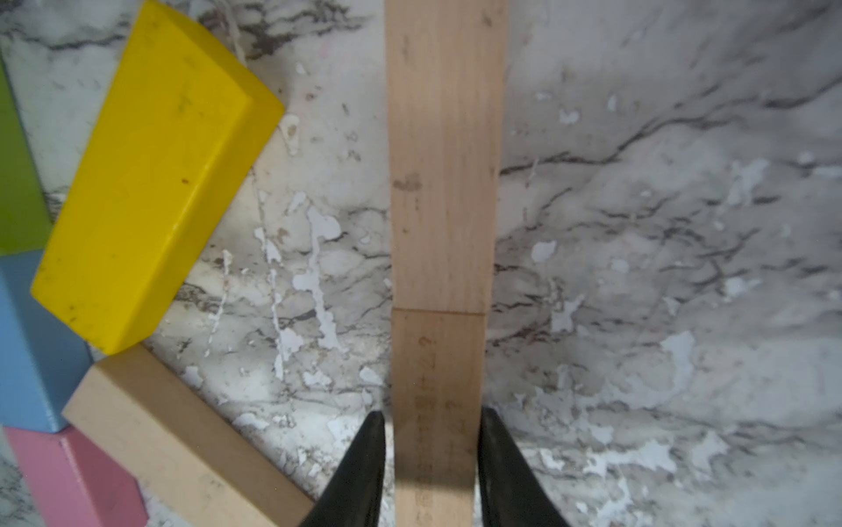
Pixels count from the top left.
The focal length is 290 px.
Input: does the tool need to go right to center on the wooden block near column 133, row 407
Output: no
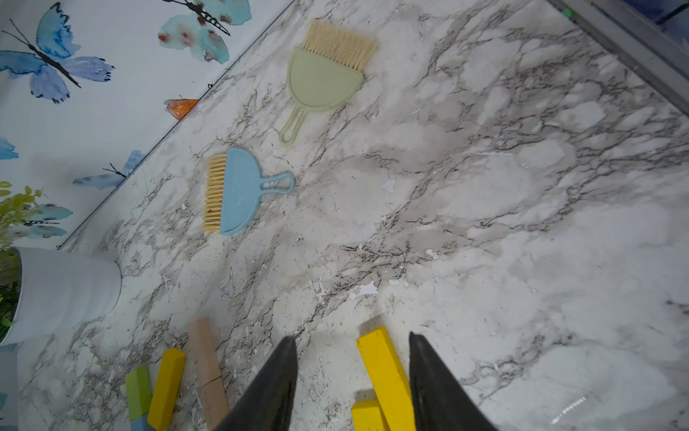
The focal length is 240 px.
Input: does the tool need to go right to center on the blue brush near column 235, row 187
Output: no
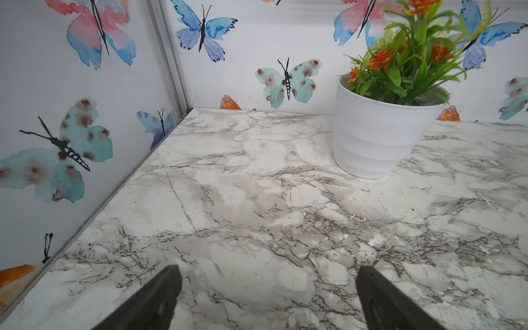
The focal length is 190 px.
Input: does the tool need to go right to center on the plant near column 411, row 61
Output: yes
